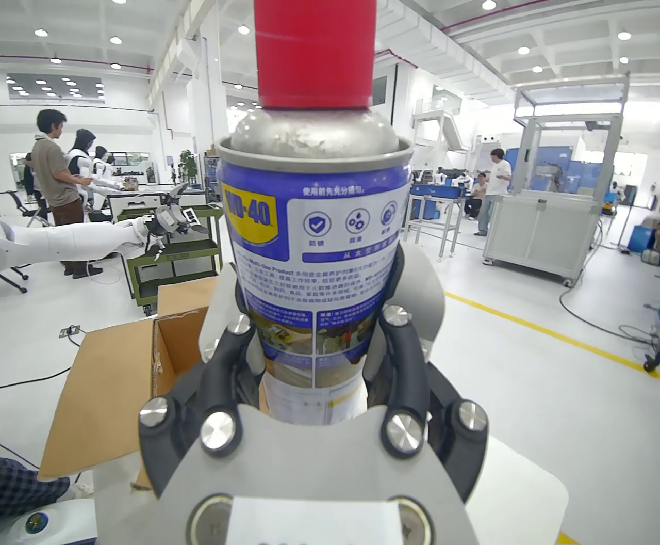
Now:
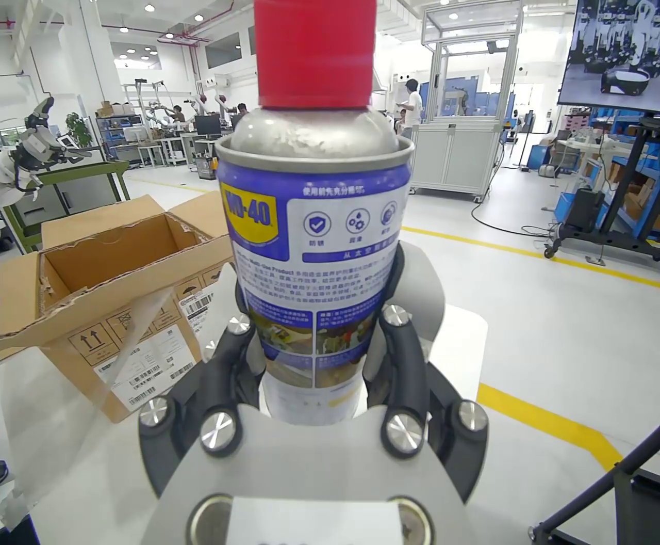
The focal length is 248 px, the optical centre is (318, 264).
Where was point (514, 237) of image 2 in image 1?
[609, 337]
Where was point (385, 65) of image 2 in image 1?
[469, 127]
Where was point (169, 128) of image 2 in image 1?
hidden
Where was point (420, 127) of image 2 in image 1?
[505, 198]
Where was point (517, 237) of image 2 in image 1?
[613, 338]
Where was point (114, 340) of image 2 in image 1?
hidden
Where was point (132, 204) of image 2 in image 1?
hidden
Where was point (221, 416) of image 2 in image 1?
on the gripper
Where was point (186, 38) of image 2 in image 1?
hidden
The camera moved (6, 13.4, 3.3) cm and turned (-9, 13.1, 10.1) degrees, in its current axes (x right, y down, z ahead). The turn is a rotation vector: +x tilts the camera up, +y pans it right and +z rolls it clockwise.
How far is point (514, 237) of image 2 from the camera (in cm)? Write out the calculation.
In image 1: (609, 337)
Lens distortion: too large to triangulate
Depth ≈ 204.1 cm
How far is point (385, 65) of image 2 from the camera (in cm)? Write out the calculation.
In image 1: (469, 127)
Lens distortion: too large to triangulate
Depth ≈ 529.0 cm
